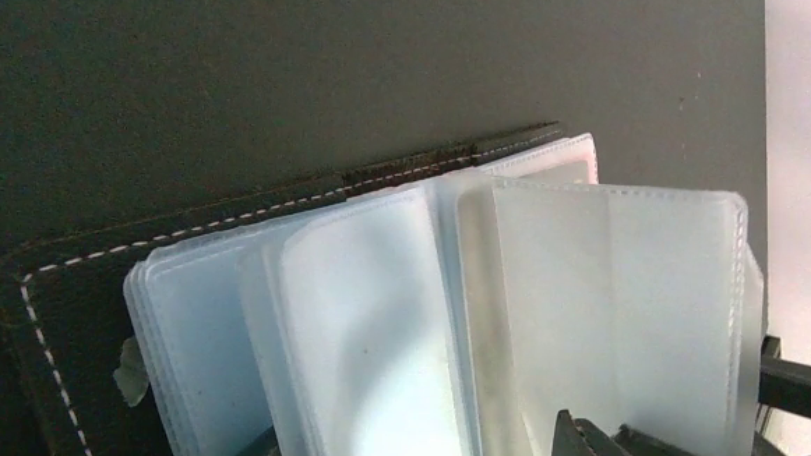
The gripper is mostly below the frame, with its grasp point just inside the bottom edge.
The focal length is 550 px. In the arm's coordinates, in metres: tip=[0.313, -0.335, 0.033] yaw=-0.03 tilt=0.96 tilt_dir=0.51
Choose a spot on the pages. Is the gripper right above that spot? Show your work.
Pages: at (387, 338)
Where the gripper would land: (381, 429)
Offset right in the picture ≈ 0.002 m
Offset up in the picture ≈ 0.017 m
Picture right, in the arm's axes = (cos(yaw), sin(yaw)) = (cos(-0.03), sin(-0.03)) = (1.000, -0.030)
Picture up, in the arm's axes = (-sin(yaw), cos(yaw)) = (0.030, 1.000)
Move = offset right × picture right + offset up × picture up = 0.002 × (1.000, -0.030) + 0.017 × (0.030, 1.000) = (0.003, 0.017) m
Target = tip + move = (0.313, -0.335) + (0.003, 0.017) = (0.316, -0.318) m
Length of the move = √(0.003² + 0.017²) = 0.017 m
Lined up (within 0.02 m)? 0.017 < 0.02, so yes
